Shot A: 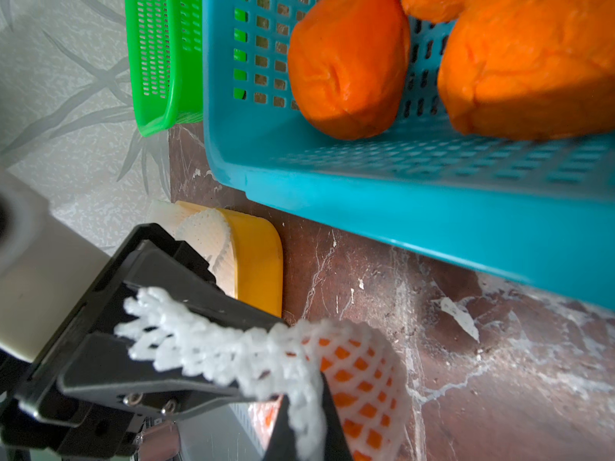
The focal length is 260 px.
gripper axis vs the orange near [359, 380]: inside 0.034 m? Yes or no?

yes

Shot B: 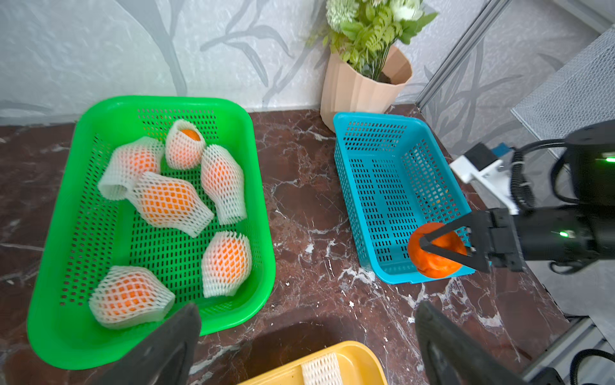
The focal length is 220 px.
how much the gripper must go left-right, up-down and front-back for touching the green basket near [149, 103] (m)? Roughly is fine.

0.28 m left; 0.05 m up; 0.35 m forward

